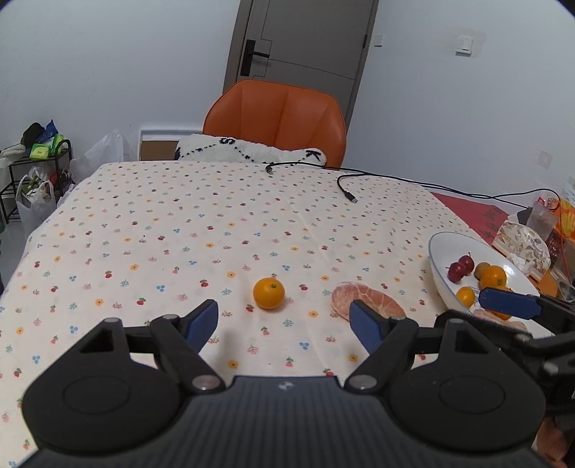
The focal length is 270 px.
Question: I need to know: is pixel (497, 138) nearer the camera than pixel (229, 190) is? (Y/N)
Answer: N.

Question: How far is pixel (382, 70) from me, looking through this camera? Answer in a sentence.
Answer: I'd say 1336 millimeters.

Question: What is the depth value of pixel (257, 198)? Tell me briefly.
Answer: Estimated at 370 millimeters.

Question: depth of pixel (183, 135) relative to pixel (239, 213), how much more
Tell me briefly.
Answer: Close to 1142 millimeters.

Question: How far back from the lens is pixel (444, 262)? Answer in a sentence.
Answer: The camera is 298 millimeters from pixel (444, 262).

